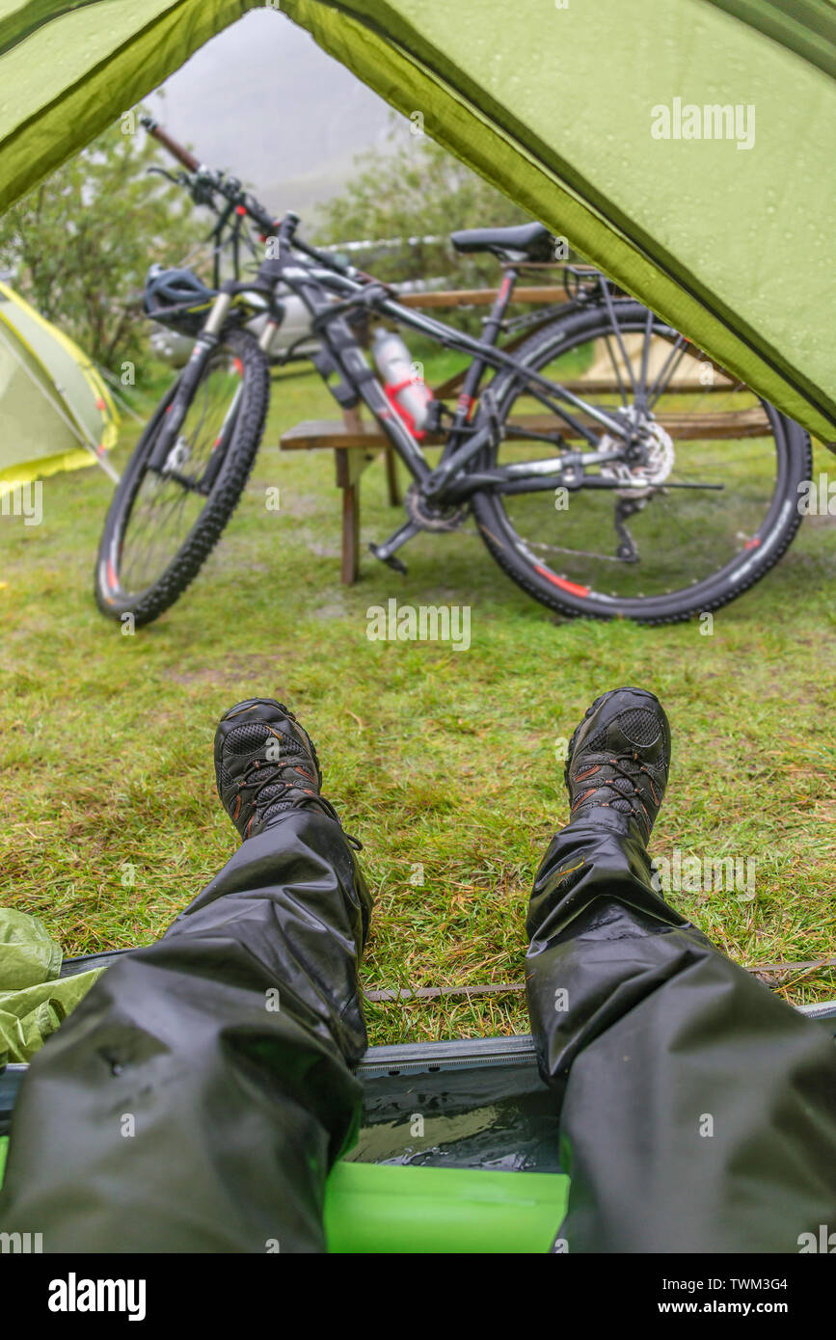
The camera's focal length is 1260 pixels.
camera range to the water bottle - 2.73 metres.
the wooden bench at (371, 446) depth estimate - 2.95 metres.
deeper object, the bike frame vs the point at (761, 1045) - The bike frame.
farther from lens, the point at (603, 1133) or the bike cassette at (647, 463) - The bike cassette at (647, 463).
